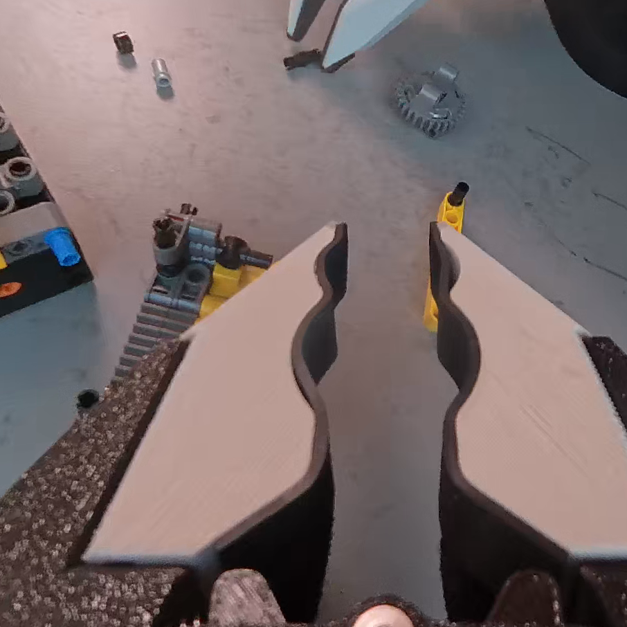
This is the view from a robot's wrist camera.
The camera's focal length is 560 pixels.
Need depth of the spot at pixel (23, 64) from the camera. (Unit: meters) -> 0.208 meters
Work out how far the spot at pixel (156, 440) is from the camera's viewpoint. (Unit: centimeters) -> 8.2 centimeters
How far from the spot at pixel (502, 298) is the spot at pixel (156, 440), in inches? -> 2.5 inches
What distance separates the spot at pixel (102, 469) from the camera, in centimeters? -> 7.9 centimeters
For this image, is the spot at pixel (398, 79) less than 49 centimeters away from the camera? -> yes
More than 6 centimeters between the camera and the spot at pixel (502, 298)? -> yes
